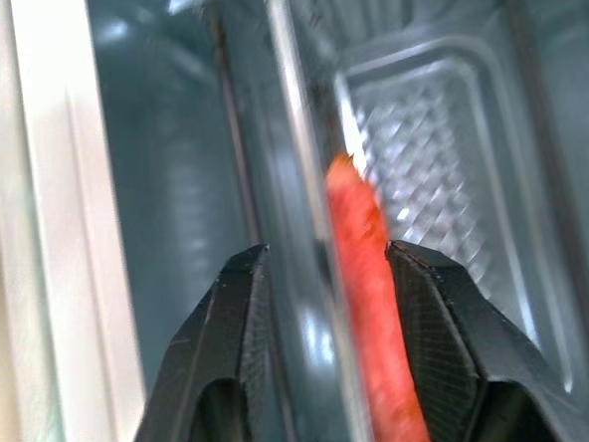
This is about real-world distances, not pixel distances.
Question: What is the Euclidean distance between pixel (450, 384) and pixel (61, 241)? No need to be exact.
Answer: 0.09 metres

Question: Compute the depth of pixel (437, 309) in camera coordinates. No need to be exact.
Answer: 0.07 metres

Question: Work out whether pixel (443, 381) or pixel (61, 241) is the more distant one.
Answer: Pixel (61, 241)

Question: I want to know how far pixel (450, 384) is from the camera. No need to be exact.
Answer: 0.07 metres

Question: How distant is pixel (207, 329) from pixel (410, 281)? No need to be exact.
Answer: 0.04 metres

